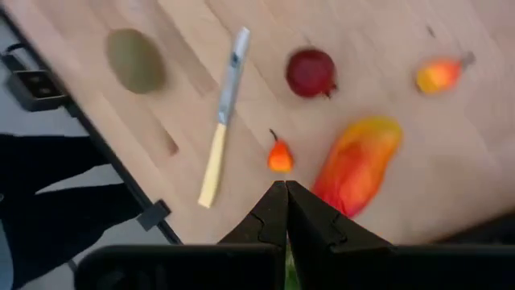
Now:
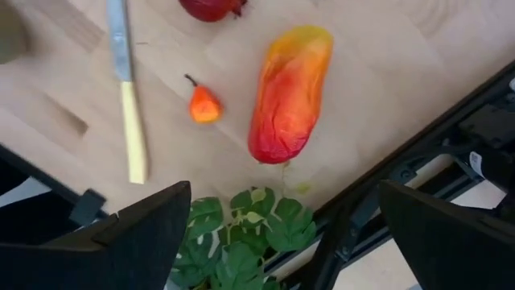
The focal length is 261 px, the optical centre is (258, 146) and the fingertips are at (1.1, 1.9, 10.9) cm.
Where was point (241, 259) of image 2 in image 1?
out of view
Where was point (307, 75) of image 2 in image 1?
[376, 158]
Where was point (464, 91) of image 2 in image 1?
[512, 200]
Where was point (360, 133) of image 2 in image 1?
[410, 212]
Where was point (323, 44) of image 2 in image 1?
[394, 137]
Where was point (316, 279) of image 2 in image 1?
out of view
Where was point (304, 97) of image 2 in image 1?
[369, 175]
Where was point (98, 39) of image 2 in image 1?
[211, 89]
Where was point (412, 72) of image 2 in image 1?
[469, 172]
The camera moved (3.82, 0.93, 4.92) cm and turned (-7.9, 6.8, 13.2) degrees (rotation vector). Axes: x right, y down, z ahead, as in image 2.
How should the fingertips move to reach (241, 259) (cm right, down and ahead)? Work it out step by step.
In image 1: out of view, so can't triangulate
Depth by eye ≈ 22.2 cm
Right of the camera = (x - centre x) × depth / focal length = (241 - 258) × 22.2 / 261 = -1.4 cm
Down from the camera = (y - centre y) × depth / focal length = (259 - 146) × 22.2 / 261 = 9.6 cm
From the fingertips = (right, down, depth) - fingertips = (-1.4, 9.6, 22.2) - (1.1, 1.9, 10.9) = (-2.5, 7.7, 11.3) cm
Between the fingers? no
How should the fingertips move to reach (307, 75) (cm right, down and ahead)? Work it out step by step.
In image 1: (376, 158)
Lens distortion: small
Without the rotation = (376, 158) rotated by (7.9, -6.8, -13.2) degrees = (337, 100)
Parallax in x = 337 - 307 = 30 px
Pixels from centre = 337 - 258 = 79 px
Depth = (focal length × move right - pixels from centre × move ahead) / parallax = (261 × 3.82 - 79 × 4.92) / 30 = (997.02 - 388.68) / 30 = 608.34 / 30 = 20.3 cm
Right of the camera = (x - centre x) × depth / focal length = (307 - 258) × 20.3 / 261 = 3.8 cm
Down from the camera = (y - centre y) × depth / focal length = (75 - 146) × 20.3 / 261 = -5.5 cm
From the fingertips = (right, down, depth) - fingertips = (3.8, -5.5, 20.3) - (1.1, 1.9, 10.9) = (2.7, -7.4, 9.4) cm
Between the fingers? no
